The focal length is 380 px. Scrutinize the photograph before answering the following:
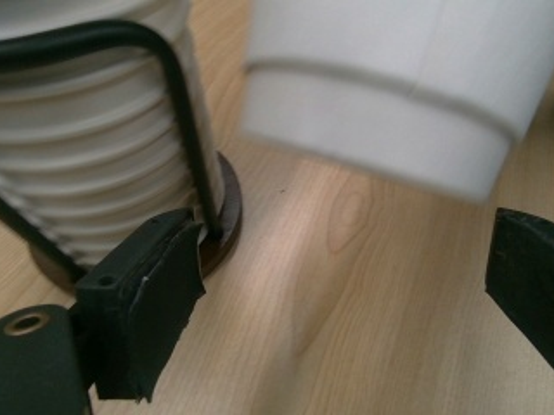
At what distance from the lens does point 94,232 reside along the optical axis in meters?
0.15

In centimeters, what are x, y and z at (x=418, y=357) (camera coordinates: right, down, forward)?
(6.5, 6.9, 16.7)

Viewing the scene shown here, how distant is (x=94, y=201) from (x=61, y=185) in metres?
0.01

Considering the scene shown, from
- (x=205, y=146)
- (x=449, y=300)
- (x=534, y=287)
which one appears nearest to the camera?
(x=534, y=287)

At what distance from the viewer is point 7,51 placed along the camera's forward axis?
0.276 feet

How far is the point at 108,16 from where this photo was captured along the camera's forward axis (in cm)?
9.3

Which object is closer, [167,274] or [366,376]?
[167,274]

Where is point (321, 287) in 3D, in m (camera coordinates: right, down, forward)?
(0.022, 0.040, 0.188)

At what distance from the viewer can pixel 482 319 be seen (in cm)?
17.6

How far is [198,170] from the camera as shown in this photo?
0.15 meters

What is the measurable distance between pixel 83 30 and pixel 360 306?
0.506ft

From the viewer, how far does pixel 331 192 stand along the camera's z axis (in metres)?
0.22

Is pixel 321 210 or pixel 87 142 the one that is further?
pixel 321 210

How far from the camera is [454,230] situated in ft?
0.68

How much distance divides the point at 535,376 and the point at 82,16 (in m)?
0.21

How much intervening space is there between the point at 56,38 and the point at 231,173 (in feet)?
0.44

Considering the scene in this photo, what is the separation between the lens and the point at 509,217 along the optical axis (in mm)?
85

